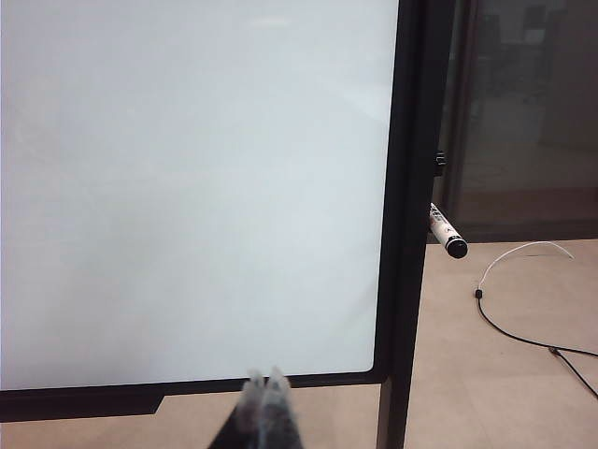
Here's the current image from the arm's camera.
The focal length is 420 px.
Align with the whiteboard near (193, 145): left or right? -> left
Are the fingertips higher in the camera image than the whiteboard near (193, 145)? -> no
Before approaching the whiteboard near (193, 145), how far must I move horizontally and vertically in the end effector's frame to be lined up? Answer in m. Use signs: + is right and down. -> [-0.089, 0.049]
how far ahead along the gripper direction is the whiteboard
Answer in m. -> 0.273
